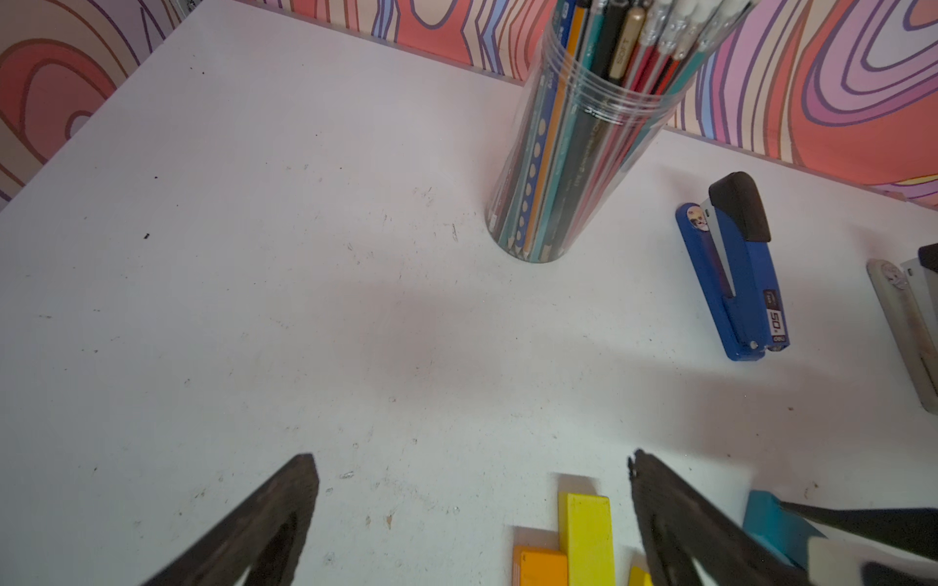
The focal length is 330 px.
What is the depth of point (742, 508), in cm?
22.9
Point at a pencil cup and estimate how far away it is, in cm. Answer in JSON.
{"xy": [591, 125], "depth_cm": 17.0}
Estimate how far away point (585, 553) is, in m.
0.192
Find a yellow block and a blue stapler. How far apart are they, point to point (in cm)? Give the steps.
Yellow block: at (584, 515), depth ≈ 19.9 cm
Blue stapler: at (724, 226), depth ≈ 28.9 cm
Difference across the image ≈ 23.7 cm
Depth difference = 28.9 - 19.9 = 9.0 cm
Straight-line distance = sqrt(difference across the image^2 + depth difference^2) = sqrt(23.7^2 + 9.0^2) = 25.4 cm
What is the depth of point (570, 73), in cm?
15.9
